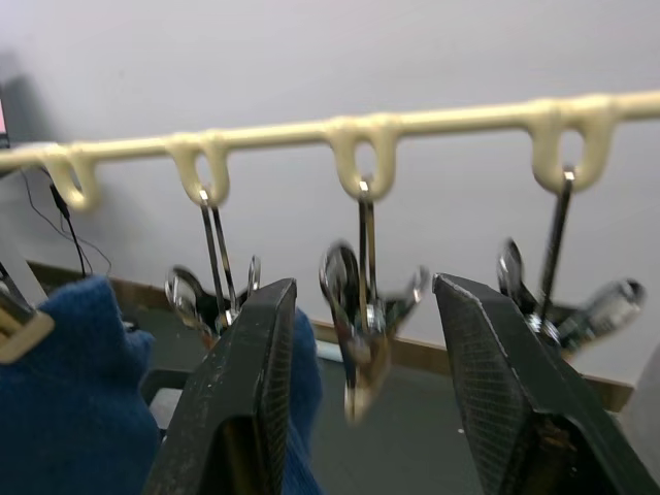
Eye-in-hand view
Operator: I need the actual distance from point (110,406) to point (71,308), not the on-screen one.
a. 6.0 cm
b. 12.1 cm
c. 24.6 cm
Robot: a.
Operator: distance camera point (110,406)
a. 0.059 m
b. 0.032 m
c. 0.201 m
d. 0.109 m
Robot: c.
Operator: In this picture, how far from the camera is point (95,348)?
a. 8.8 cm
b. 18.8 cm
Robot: b.
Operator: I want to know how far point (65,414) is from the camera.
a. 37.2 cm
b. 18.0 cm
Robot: b.
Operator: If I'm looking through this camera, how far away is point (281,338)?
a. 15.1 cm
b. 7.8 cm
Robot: b.
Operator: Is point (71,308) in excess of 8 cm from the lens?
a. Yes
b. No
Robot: a.
